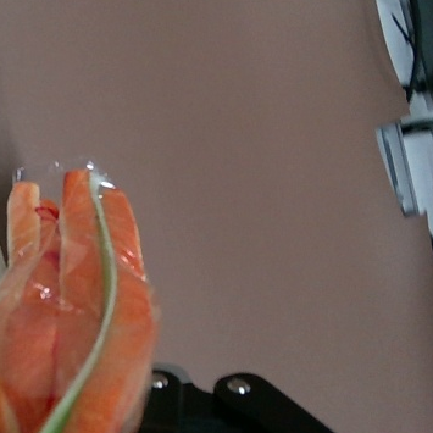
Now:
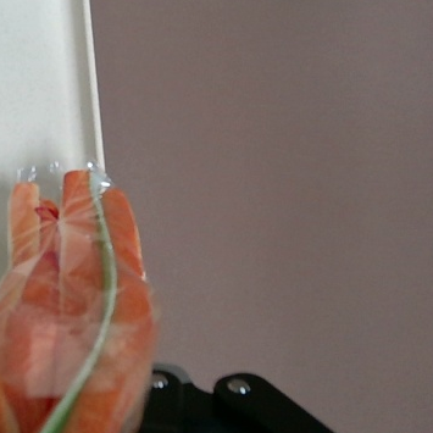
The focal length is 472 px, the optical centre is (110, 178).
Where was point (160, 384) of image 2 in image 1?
on the gripper
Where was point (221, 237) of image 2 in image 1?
[111, 169]
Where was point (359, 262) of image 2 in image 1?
[267, 170]
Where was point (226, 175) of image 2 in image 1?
[105, 108]
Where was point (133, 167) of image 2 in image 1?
[1, 117]
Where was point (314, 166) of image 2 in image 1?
[201, 85]
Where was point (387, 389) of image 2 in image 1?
[316, 285]
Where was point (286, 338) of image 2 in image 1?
[199, 254]
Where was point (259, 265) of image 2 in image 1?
[158, 190]
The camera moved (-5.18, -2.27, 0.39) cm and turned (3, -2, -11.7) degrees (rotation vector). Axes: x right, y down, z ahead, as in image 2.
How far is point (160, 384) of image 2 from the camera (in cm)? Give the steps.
Same point in image 1: it moves with the camera, so can't triangulate
Depth ~ 10.7 cm
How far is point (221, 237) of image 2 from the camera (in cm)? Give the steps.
Same point in image 1: (111, 169)
Lens distortion: small
Corrected for the turn = (111, 169) rotated by (-3, 2, 11.7) degrees = (127, 196)
Parallax in x = 127 - 221 = -94 px
Pixels from centre = 127 - 110 = 17 px
Depth = (focal length * move right - pixels from centre * move ahead) / parallax = (472 * (-5.18) - 17 * 0.39) / (-94) = (-2444.96 - 6.63) / (-94) = -2451.59 / (-94) = 26.1 cm
